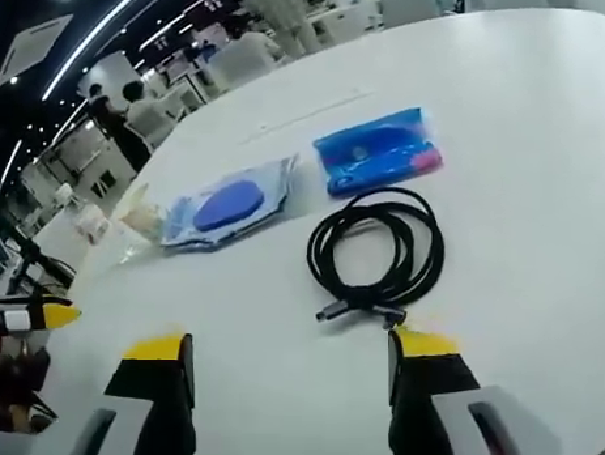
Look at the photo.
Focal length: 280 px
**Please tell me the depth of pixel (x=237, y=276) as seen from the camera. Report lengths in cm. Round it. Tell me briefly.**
The depth is 28 cm.

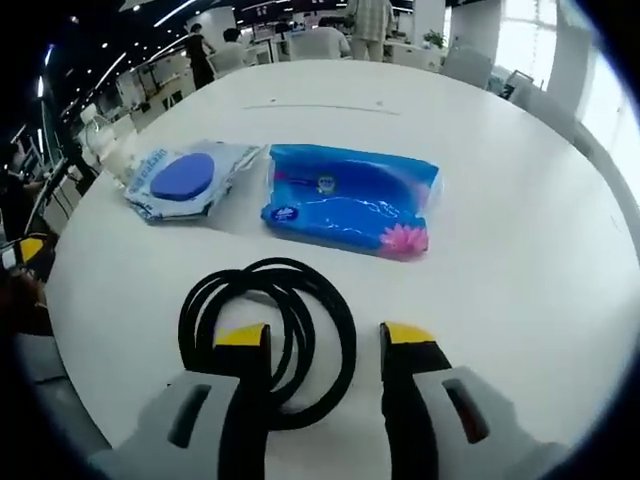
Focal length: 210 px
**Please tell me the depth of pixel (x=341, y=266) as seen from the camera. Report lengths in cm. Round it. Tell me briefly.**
The depth is 14 cm.

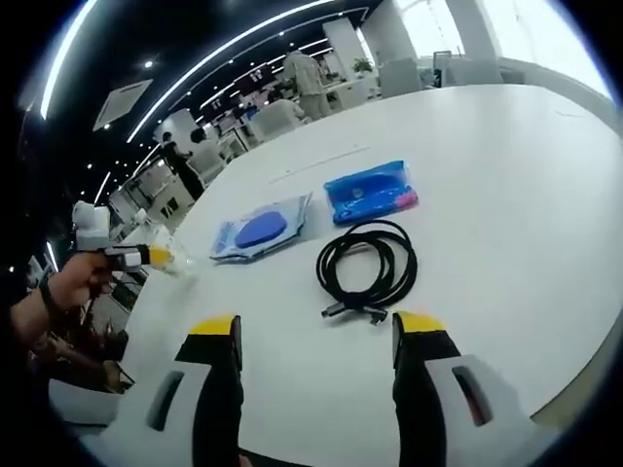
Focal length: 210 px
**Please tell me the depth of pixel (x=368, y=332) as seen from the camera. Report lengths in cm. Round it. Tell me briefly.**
The depth is 17 cm.

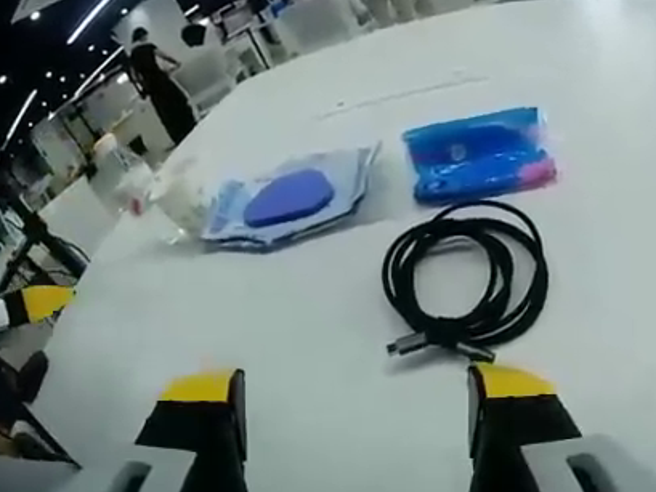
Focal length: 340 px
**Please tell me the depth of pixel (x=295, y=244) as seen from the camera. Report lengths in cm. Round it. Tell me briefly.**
The depth is 32 cm.

